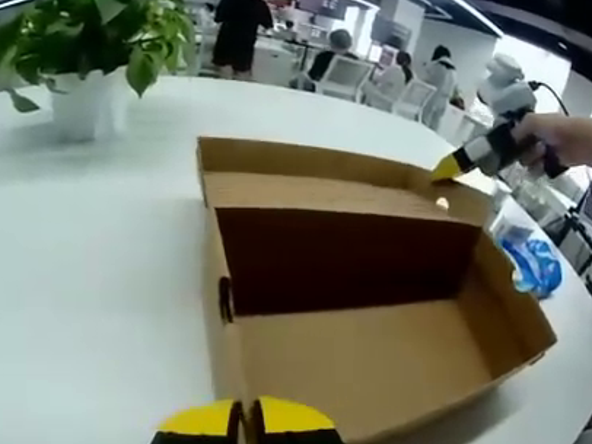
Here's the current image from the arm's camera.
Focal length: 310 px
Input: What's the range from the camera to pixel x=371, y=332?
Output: 24.0 centimeters
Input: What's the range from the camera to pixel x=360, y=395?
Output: 19.1 centimeters
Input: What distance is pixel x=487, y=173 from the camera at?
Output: 31.6 centimeters
